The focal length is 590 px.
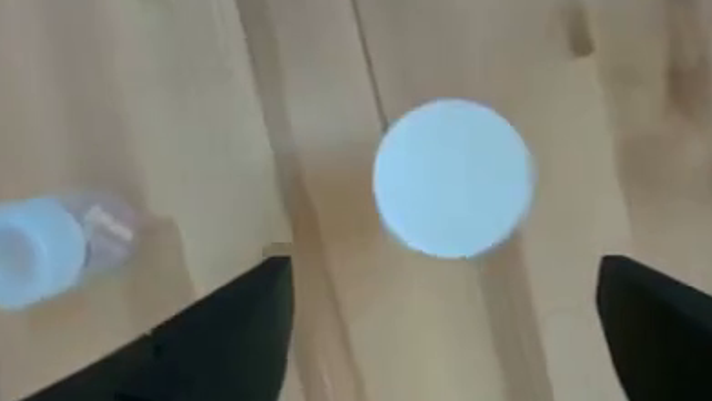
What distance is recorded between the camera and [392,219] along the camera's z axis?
6.64 inches

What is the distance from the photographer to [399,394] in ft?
0.794

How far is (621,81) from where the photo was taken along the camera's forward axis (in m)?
0.225

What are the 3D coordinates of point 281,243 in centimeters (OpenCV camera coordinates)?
(-2.9, 1.7, 23.9)

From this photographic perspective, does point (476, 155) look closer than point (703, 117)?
Yes

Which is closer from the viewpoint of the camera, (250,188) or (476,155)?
(476,155)

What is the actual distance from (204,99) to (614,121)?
16.1cm

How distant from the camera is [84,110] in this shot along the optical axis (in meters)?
0.239

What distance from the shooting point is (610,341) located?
0.325 ft

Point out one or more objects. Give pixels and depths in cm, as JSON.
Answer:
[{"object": "white-capped orange bottle", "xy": [450, 175], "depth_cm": 16.7}]

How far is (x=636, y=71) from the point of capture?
0.224 metres

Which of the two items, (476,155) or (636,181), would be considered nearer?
(476,155)

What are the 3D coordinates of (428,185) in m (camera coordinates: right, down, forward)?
(0.021, -0.004, 0.167)

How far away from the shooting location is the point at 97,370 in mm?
69

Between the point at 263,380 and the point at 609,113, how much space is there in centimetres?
18.7

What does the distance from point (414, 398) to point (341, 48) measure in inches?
5.62

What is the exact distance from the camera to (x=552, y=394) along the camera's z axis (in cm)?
23.8

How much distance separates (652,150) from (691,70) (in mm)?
35
